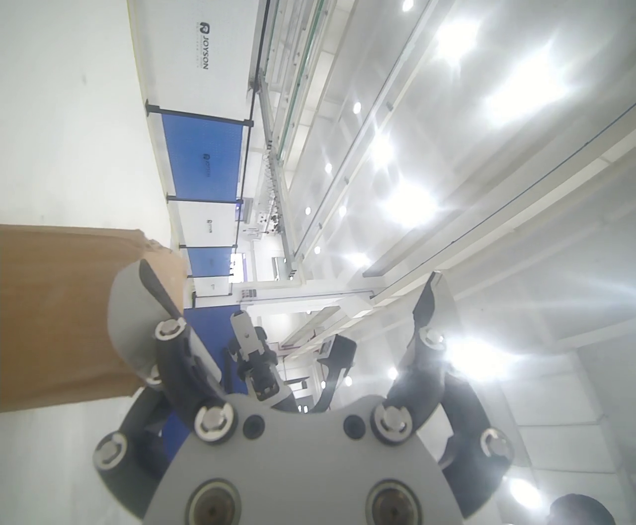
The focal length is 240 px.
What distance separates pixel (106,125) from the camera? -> I'd estimate 0.24 metres.
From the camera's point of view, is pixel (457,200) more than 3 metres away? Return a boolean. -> True
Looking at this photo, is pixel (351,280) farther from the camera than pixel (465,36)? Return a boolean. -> True
